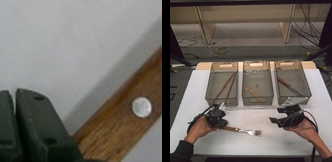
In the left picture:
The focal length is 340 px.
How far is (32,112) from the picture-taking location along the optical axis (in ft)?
0.272

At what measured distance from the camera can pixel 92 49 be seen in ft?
0.394

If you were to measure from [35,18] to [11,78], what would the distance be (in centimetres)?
2.2

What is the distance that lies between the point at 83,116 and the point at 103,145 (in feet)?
0.070

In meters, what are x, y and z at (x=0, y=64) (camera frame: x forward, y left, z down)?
(0.111, 0.026, -0.006)

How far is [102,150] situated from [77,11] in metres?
0.050

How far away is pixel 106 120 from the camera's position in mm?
96

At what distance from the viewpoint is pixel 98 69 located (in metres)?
0.120

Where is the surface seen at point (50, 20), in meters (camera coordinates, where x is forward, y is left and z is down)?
(0.118, 0.011, -0.020)

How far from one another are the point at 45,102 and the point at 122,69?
4.0cm

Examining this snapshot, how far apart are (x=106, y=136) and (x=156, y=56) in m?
0.027

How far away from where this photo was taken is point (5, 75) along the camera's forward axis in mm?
111

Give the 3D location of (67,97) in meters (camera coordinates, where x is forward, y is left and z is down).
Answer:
(0.115, 0.005, 0.005)

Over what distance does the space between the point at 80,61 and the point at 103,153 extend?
0.035 meters

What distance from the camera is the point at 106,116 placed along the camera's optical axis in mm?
96

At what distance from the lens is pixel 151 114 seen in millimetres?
100

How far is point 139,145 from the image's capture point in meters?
0.119

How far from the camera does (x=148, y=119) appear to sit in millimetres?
100
